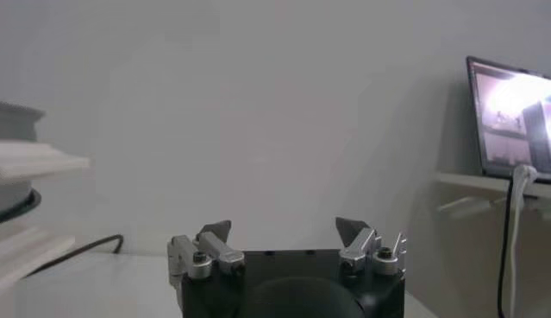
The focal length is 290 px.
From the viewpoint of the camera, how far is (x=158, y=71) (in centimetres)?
51.6

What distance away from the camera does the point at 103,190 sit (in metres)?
0.499

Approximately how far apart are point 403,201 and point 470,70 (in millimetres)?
334

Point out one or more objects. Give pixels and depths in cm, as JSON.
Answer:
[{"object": "laptop", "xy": [511, 117], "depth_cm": 63.5}]

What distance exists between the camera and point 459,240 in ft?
2.258

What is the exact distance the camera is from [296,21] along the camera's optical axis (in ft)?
1.906

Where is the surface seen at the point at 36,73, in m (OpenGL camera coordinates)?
(-0.397, 0.142, -0.472)

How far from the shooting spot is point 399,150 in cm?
64.9

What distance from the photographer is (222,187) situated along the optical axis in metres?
0.549

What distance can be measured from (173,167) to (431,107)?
1.944ft

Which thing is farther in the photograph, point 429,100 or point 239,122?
point 429,100

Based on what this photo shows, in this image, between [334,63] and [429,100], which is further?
[429,100]

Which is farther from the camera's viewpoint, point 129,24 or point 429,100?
point 429,100

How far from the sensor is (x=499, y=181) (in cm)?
47.2

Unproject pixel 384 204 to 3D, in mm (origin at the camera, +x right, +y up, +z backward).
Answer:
(246, -102, -639)

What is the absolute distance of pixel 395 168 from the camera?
0.647 meters

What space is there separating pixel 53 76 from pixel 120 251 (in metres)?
0.319

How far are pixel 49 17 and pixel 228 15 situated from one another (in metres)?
0.295
